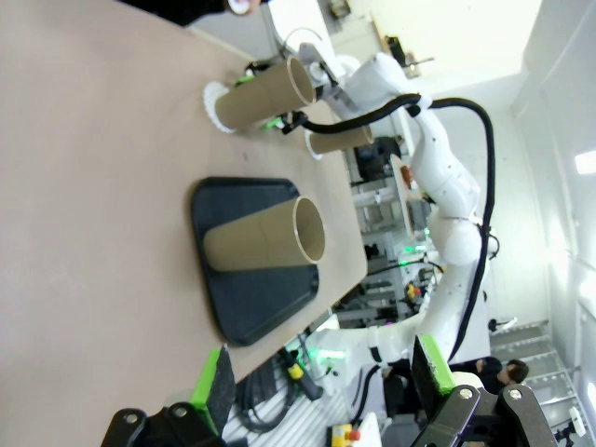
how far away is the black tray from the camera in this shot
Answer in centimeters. 53.0 centimetres
